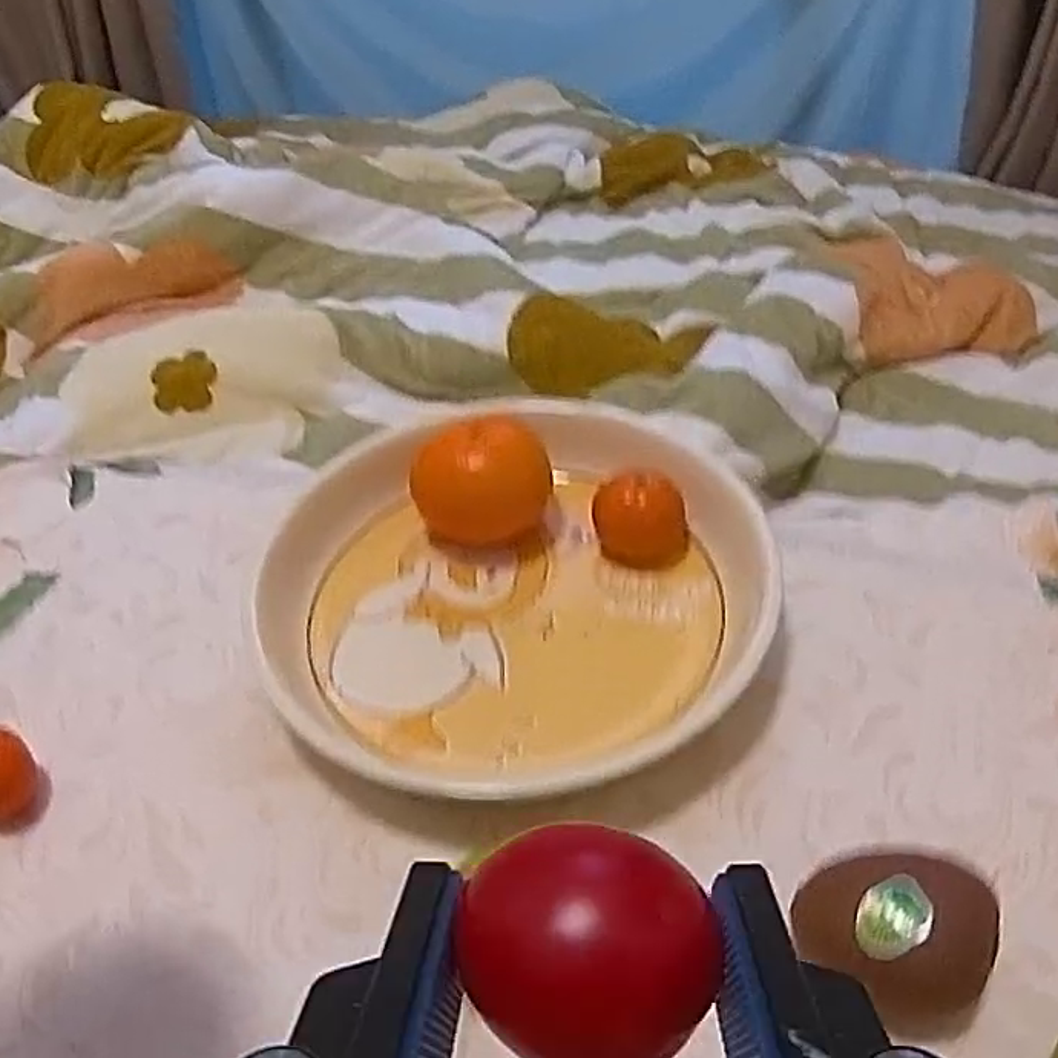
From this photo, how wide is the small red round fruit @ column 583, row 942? roughly 0.032 metres
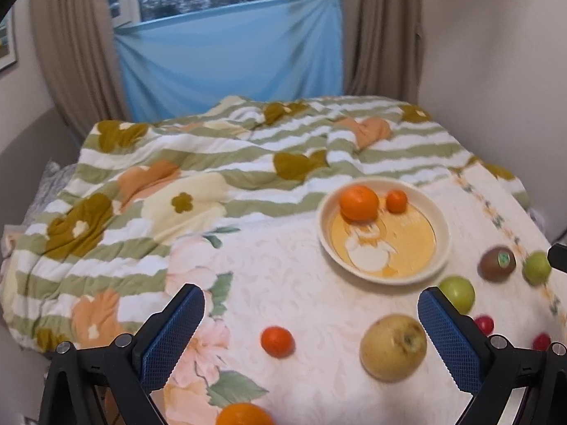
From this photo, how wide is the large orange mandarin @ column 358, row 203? roughly 0.059 metres
